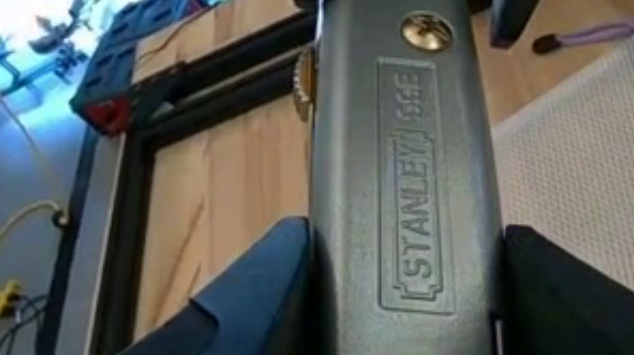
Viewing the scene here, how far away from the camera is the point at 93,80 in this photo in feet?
8.20

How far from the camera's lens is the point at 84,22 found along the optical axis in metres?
3.11

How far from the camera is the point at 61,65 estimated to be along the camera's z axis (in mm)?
3054

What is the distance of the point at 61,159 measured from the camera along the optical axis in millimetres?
2605

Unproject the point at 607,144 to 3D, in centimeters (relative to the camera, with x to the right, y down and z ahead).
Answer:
(16.7, -1.9, 39.3)

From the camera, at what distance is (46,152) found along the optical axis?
2.69m

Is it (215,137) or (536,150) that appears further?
(215,137)

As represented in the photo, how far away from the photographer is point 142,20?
2.64 m

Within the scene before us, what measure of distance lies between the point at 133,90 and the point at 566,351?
0.61 meters

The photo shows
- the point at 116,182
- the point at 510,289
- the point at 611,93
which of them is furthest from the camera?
the point at 116,182

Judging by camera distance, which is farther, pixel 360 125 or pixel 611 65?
pixel 611 65

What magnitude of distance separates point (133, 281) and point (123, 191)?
89 mm

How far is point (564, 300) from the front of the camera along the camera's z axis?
77mm

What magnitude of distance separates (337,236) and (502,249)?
0.02 metres

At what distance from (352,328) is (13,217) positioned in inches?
104.40

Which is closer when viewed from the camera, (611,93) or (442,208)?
(442,208)

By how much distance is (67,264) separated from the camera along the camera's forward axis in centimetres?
220.6

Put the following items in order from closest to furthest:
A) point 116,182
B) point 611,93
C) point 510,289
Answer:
point 510,289 < point 611,93 < point 116,182

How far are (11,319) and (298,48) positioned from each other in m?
1.91

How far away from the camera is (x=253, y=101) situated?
579 mm

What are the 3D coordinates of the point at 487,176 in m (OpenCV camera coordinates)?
(0.027, 0.000, 0.107)

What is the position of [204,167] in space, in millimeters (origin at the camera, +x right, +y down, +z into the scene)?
(-91, -8, 567)
